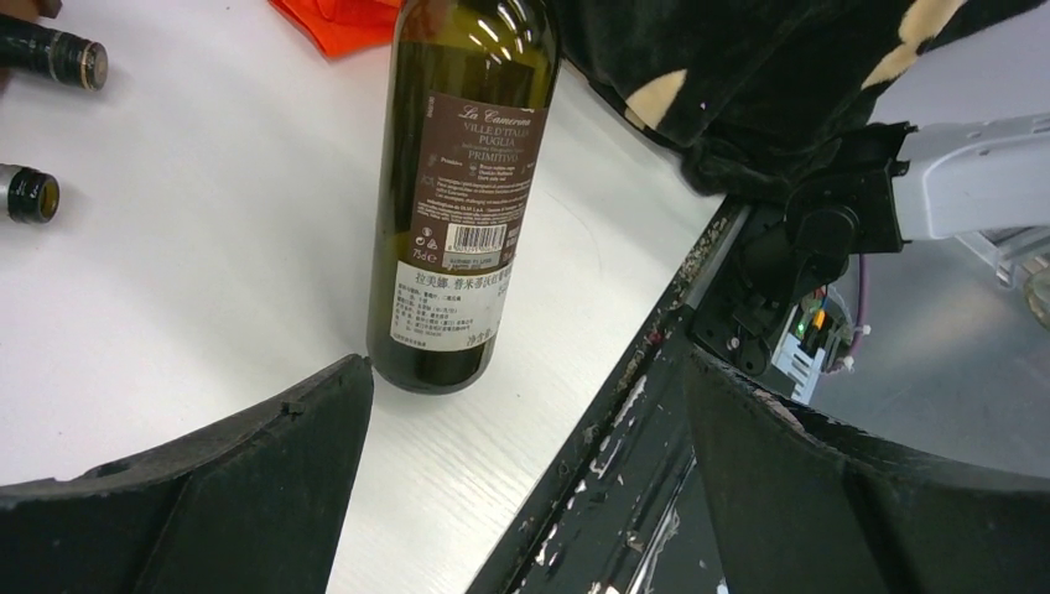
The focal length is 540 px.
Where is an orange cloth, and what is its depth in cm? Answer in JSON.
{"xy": [348, 25], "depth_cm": 41.1}
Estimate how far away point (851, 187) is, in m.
0.339
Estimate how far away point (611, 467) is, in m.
0.353
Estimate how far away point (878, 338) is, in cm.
49.2
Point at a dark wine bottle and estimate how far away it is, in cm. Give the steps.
Location: (31, 192)
Edge pixels: (27, 222), (30, 168)
Size in pixels = √((30 − 27)² + (222 − 168)²) = 54 px
Actual size ≈ 2.8 cm
Distance from the camera = focal length × actual size / size in pixels = 540 × 2.8 / 54 = 28.0 cm
